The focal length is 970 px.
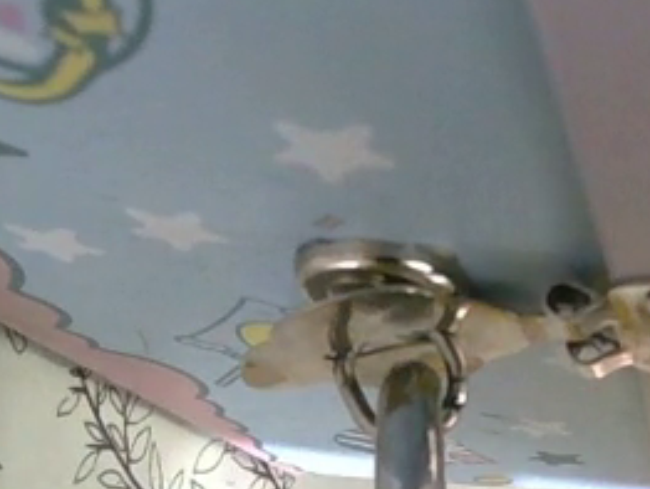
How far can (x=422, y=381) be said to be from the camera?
7.4 centimetres

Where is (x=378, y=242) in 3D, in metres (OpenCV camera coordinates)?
(0.004, 0.000, 0.066)

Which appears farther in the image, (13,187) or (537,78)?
(13,187)

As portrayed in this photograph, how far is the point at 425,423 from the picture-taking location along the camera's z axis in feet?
0.240

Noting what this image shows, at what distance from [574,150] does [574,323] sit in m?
0.020

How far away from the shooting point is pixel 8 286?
3.47 inches

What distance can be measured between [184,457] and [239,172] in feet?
0.262

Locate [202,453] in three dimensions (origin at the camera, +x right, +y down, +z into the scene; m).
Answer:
(-0.017, 0.029, 0.137)

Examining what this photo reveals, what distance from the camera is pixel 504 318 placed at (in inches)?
2.78

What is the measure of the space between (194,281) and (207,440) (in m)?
0.064

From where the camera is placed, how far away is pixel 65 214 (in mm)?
72

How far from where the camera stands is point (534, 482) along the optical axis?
0.419 ft

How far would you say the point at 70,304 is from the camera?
89mm

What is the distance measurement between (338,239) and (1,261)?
0.032m

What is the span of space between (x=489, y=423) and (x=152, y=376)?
37mm

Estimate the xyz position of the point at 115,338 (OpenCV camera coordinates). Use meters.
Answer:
(-0.020, 0.009, 0.097)

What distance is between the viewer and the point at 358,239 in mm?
67

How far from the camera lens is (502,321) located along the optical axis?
7.1 centimetres
